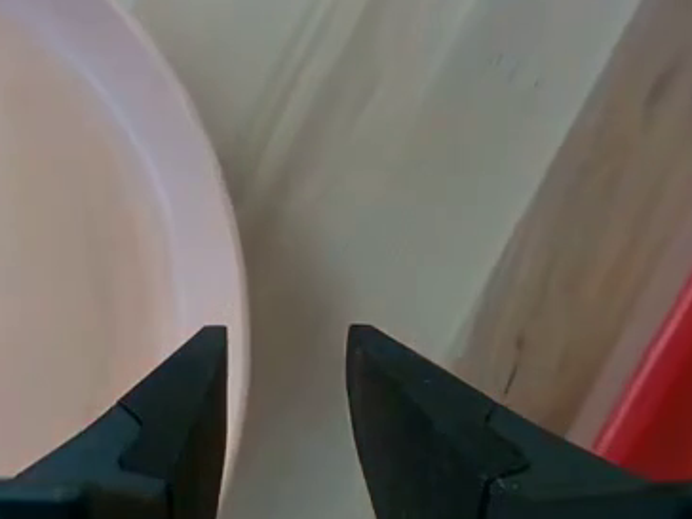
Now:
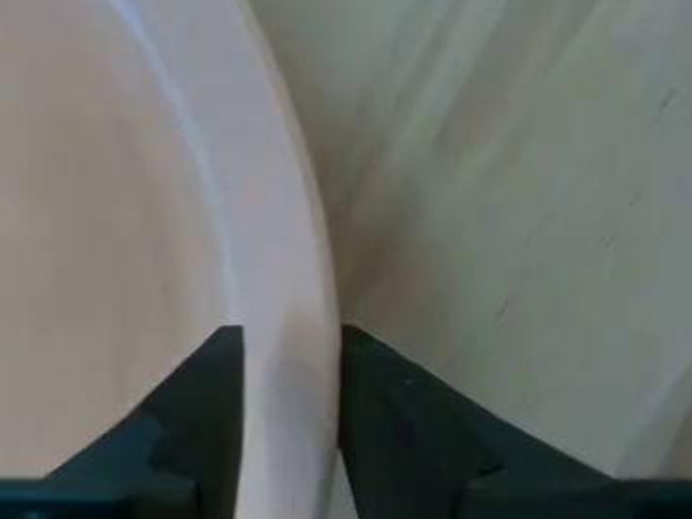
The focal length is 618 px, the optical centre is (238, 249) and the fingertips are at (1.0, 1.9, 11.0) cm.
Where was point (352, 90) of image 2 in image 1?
[234, 125]
